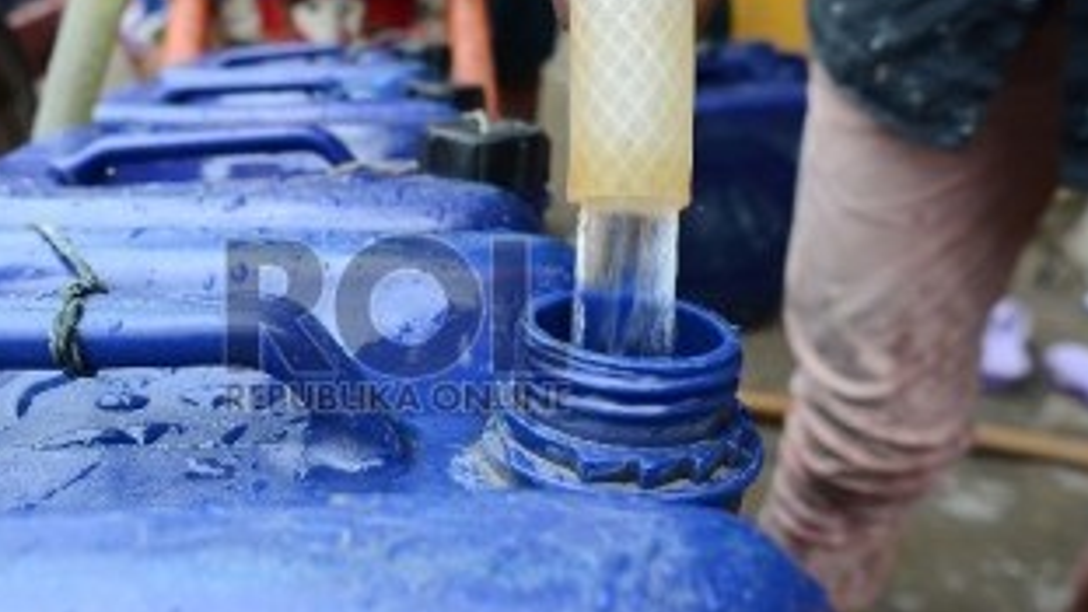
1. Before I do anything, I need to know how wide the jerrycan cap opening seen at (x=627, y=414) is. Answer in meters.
0.065 m
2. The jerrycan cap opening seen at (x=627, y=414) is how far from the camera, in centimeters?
35.7 cm
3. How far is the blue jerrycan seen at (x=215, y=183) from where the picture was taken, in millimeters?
573 mm
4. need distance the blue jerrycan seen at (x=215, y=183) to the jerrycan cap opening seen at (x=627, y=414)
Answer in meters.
0.265 m
